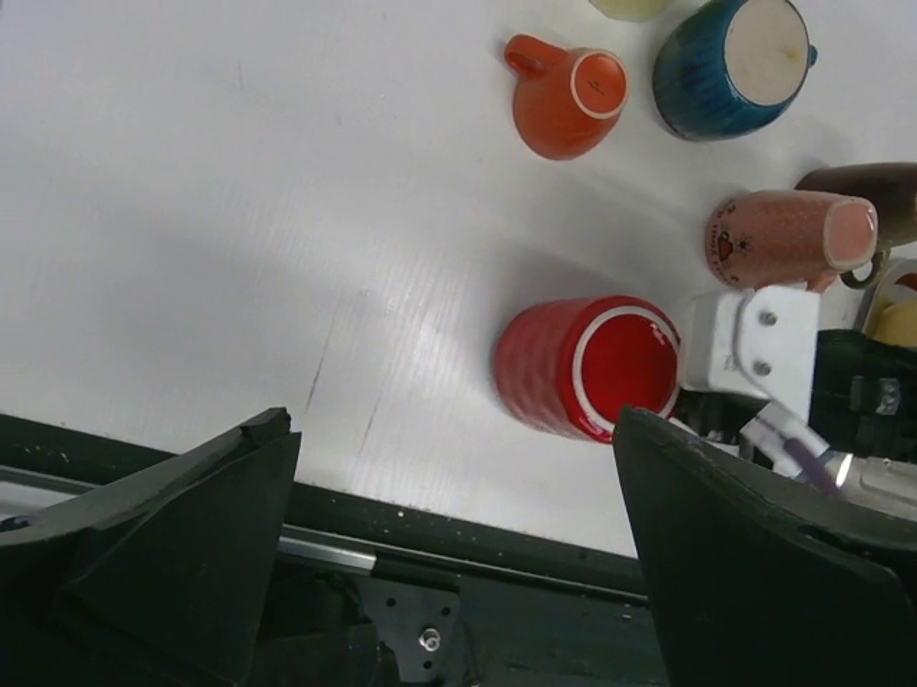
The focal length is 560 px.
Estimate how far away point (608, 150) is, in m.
0.379
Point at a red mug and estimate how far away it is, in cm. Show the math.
Location: (581, 358)
Edges: (586, 298), (586, 438)
Apparent span = 438 - 298 = 140 px
Physical span ≈ 7.3 cm
Distance from the camera = focal length × physical span / apparent span = 560 × 7.3 / 140 = 29.2 cm
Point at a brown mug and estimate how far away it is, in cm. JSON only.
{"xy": [886, 185], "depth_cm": 36.6}
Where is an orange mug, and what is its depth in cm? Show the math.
Location: (570, 92)
Edges: (549, 157), (570, 50)
Apparent span = √((570 - 549)² + (157 - 50)²) = 109 px
Physical span ≈ 6.2 cm
Distance from the camera = focal length × physical span / apparent span = 560 × 6.2 / 109 = 31.9 cm
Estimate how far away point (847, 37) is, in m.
0.421
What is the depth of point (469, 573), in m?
0.396
